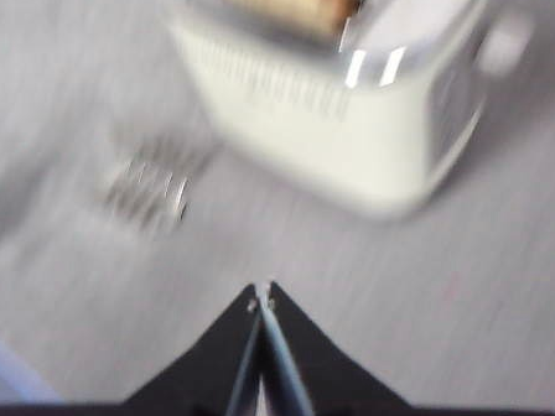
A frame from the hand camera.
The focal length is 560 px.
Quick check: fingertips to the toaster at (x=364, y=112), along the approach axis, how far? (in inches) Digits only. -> 10.6
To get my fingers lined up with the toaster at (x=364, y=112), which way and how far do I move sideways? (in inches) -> right 2.7
